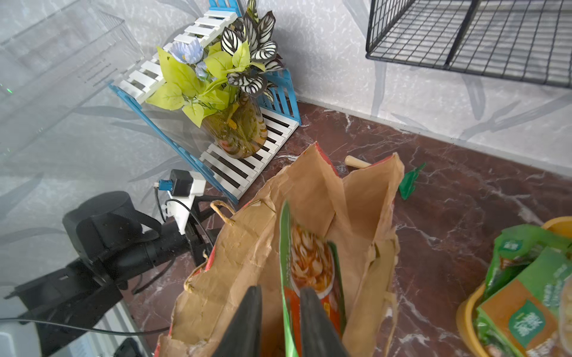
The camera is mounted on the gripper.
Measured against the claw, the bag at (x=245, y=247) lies left.
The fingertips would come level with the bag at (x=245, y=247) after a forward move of 5 inches.
